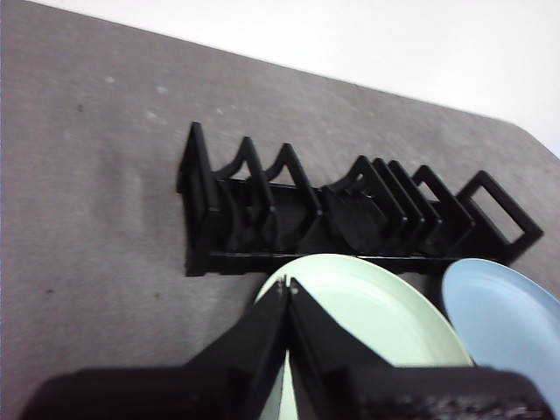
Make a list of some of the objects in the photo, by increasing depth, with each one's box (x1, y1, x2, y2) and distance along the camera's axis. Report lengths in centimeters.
- light green plate: [256, 254, 472, 420]; 37.9 cm
- black dish rack: [177, 122, 543, 276]; 38.8 cm
- blue plate: [443, 259, 560, 418]; 44.2 cm

